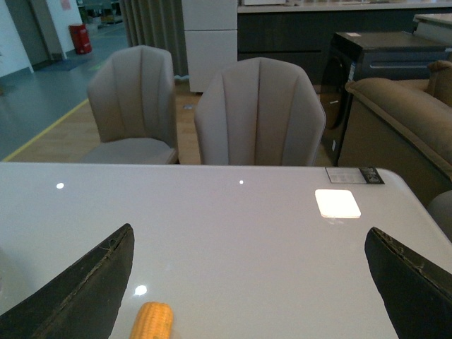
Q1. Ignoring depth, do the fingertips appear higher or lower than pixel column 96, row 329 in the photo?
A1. Higher.

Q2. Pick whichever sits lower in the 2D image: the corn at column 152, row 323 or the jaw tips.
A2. The corn at column 152, row 323.

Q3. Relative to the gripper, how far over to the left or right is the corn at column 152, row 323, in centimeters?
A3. Left by 10.6 centimeters.

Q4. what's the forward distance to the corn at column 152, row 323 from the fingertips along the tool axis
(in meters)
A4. 0.146 meters.

